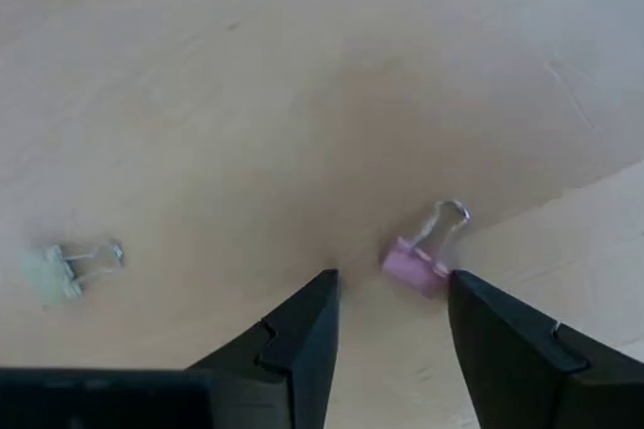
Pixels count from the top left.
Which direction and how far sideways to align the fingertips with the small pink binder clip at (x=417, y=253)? 0.9cm right.
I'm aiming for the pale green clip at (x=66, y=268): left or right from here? Left.
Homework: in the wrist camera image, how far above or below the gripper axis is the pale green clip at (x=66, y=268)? 0.4cm up.
